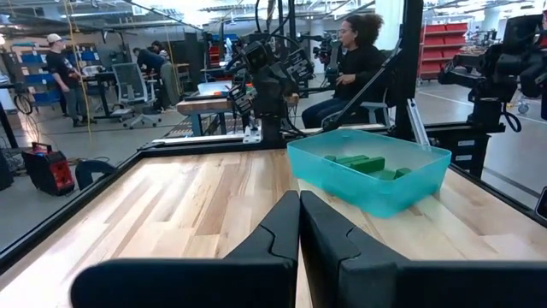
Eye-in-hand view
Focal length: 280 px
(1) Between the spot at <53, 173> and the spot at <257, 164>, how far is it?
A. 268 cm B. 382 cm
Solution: A
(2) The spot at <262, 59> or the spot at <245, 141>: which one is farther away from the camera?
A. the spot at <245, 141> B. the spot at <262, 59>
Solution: A
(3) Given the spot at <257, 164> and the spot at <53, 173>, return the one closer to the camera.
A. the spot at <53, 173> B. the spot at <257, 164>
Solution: B
